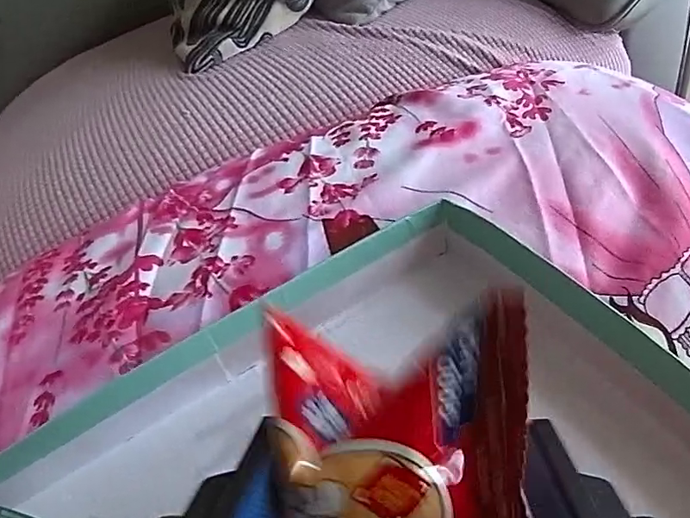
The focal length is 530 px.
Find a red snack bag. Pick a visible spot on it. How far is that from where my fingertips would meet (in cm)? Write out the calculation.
Where the fingertips would meet: pixel (406, 436), depth ~ 12.9 cm
Red snack bag: pixel (402, 481), depth ~ 9.0 cm
Forward = object depth - fingertip depth = 9.0 - 12.9 = -3.9 cm
Right of the fingertips ~ -0.1 cm
Down from the fingertips ~ -0.3 cm
Total distance = sqrt(forward**2 + right**2 + down**2) = sqrt((-3.9)**2 + (-0.1)**2 + (-0.3)**2) = 3.9 cm
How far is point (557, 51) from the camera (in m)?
0.48
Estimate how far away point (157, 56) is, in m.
0.50
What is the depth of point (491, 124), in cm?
34.0
